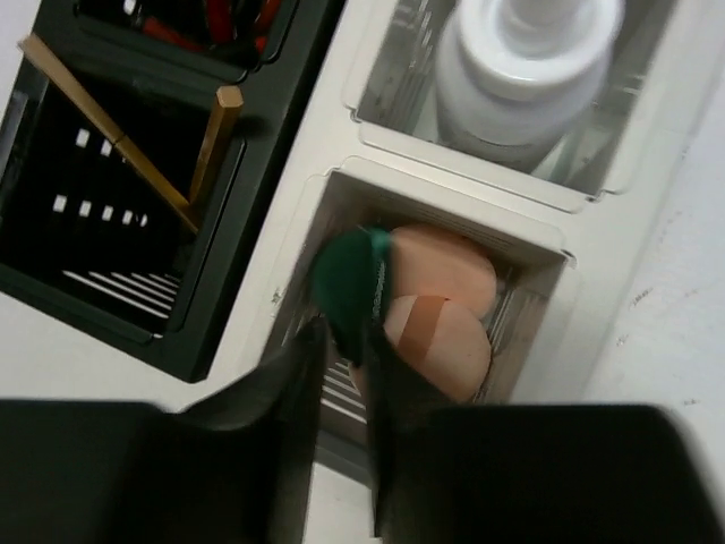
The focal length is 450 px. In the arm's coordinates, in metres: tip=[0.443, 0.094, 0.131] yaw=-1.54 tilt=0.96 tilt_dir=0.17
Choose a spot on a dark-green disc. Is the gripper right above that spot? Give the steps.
Dark-green disc: at (354, 285)
Where the gripper would land: (344, 328)
Gap right in the image ~ 0.003 m
Gap up in the image ~ 0.015 m
Image right, in the arm's axes = (cos(yaw), sin(yaw)) = (cos(-1.54), sin(-1.54)) = (0.031, -1.000)
Image up, in the arm's axes = (-sin(yaw), cos(yaw)) = (1.000, 0.031)
Move = gap right * image right + gap up * image up = 0.003 * (0.031, -1.000) + 0.015 * (1.000, 0.031) = (0.015, -0.003) m
Target = tip + move = (0.443, 0.094) + (0.015, -0.003) = (0.458, 0.091) m
Length of the move = sqrt(0.015**2 + (-0.003)**2) = 0.015 m
Lined up (within 0.02 m)? 0.015 < 0.02, so yes
